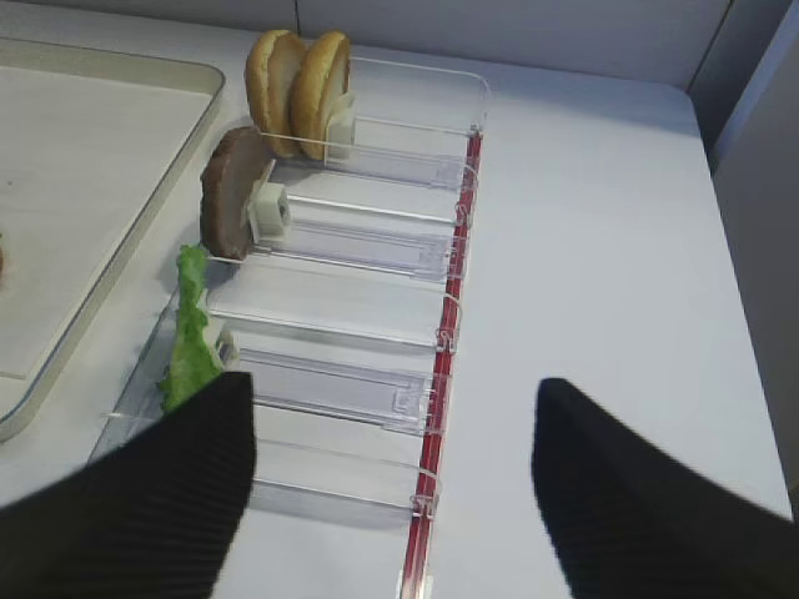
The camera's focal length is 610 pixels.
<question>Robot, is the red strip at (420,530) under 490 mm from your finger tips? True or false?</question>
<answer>True.</answer>
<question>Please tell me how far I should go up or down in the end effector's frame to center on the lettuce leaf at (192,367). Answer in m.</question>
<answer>Down: 0.080 m.</answer>
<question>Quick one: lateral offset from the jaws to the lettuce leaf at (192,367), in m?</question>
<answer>Left: 0.100 m.</answer>
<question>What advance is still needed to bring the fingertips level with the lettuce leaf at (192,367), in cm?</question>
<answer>15.6 cm.</answer>
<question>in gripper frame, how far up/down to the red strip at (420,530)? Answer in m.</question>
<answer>Down: 0.172 m.</answer>
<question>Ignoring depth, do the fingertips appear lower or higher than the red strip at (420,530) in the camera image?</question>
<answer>Higher.</answer>
